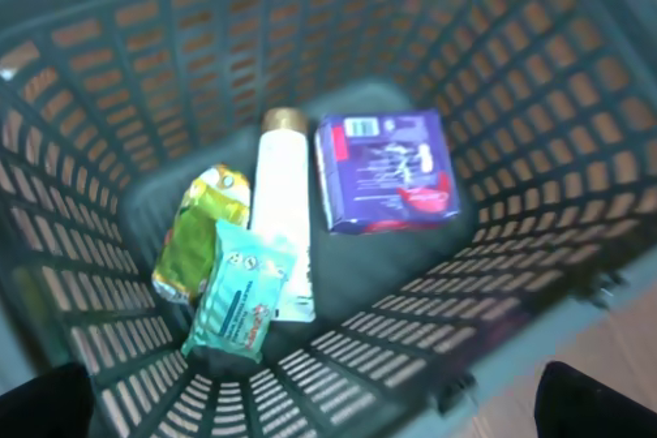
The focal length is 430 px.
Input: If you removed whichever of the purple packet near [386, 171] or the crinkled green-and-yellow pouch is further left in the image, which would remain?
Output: the purple packet
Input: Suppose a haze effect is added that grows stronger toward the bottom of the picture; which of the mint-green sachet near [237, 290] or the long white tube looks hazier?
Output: the mint-green sachet
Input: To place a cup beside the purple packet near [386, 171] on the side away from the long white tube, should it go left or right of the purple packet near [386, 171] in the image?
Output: right
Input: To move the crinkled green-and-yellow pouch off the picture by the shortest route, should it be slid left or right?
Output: left
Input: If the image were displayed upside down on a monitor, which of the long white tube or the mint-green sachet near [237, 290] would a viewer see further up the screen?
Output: the mint-green sachet
